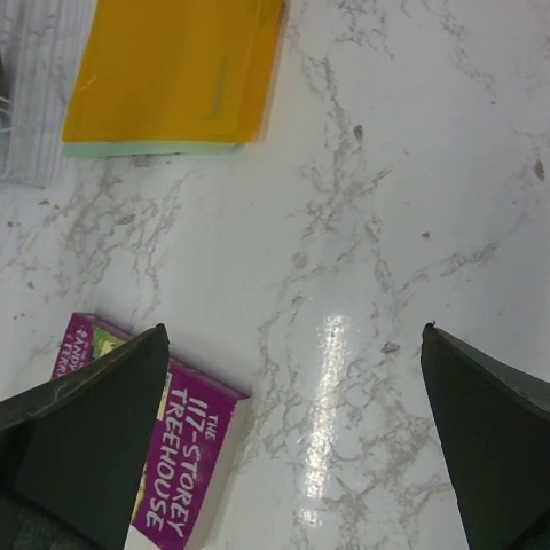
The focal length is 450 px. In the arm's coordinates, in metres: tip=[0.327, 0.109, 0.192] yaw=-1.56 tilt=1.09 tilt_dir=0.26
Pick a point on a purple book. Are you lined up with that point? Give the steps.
Purple book: pixel (203, 413)
Spot straight below the gripper: (407, 345)
Offset right in the image ≈ -0.154 m
Offset up in the image ≈ -0.048 m
Image right, in the arm's axes = (cos(yaw), sin(yaw)) = (cos(-1.56), sin(-1.56)) = (0.011, -1.000)
Image up, in the arm's axes = (-sin(yaw), cos(yaw)) = (1.000, 0.011)
Move = offset right × image right + offset up × image up = -0.154 × (0.011, -1.000) + (-0.048) × (1.000, 0.011) = (-0.050, 0.153) m
Target = tip + move = (0.327, 0.109) + (-0.050, 0.153) = (0.277, 0.262) m
Distance to move = √((-0.050)² + 0.153²) = 0.161 m
Lined up (within 0.02 m)? 0.161 ≥ 0.02, so no
